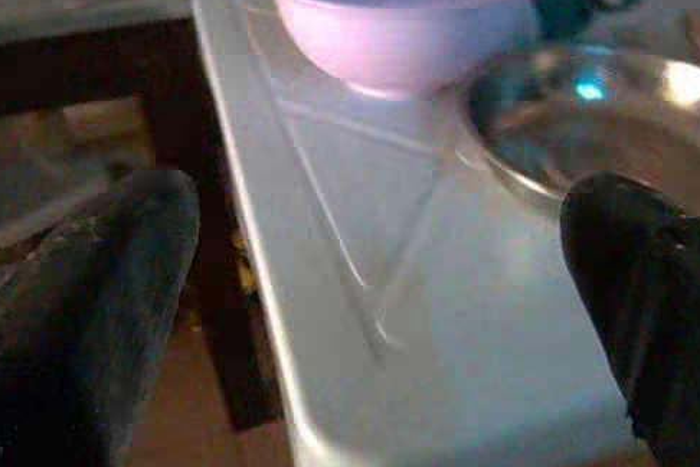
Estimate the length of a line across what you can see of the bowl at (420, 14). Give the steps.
Physical size ≈ 12.8 cm
Opposite edges: (280, 14), (529, 14)
Size in pixels = 529 - 280 = 249 px
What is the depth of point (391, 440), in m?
0.17
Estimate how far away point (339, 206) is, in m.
0.26
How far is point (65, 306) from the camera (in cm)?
6.2
